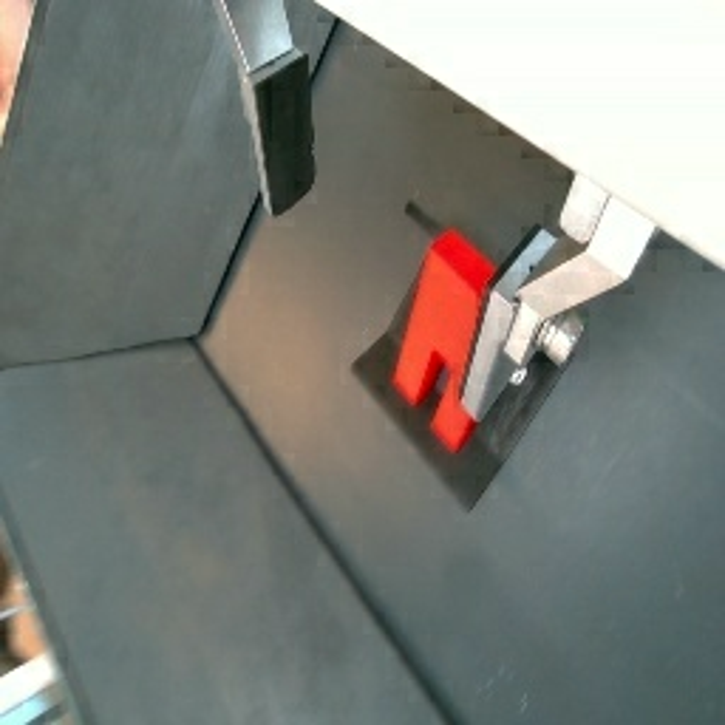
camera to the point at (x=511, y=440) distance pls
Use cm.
31.9 cm

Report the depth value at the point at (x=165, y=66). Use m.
0.381 m

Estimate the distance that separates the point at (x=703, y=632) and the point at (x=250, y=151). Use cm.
43.9 cm

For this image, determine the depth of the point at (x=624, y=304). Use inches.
11.4 in

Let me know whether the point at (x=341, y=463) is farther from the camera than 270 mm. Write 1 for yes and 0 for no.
1

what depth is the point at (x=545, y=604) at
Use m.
0.315 m

